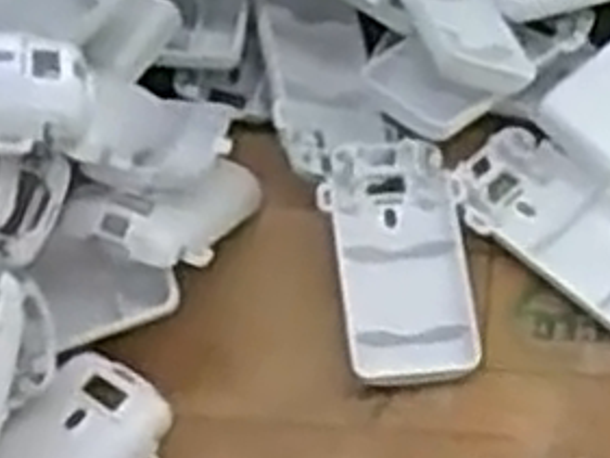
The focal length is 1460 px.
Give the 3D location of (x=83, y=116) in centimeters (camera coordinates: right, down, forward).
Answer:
(-6.5, -3.3, 45.5)

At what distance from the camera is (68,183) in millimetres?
479

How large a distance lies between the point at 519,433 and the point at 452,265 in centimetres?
6.7

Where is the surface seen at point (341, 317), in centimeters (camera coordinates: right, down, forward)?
(1.3, 3.1, 51.7)

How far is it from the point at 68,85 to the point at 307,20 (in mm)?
151

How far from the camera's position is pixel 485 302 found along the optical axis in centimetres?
53.0

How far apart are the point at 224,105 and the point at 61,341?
143 millimetres

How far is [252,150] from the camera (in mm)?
568

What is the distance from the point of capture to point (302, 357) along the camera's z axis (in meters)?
0.52

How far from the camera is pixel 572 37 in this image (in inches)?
22.30

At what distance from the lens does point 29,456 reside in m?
0.47

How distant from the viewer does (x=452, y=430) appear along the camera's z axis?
0.50 meters

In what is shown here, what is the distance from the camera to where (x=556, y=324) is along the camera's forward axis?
1.714 ft

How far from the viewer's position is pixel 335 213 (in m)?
0.53

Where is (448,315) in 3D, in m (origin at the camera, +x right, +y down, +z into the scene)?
(0.051, 0.031, 0.515)
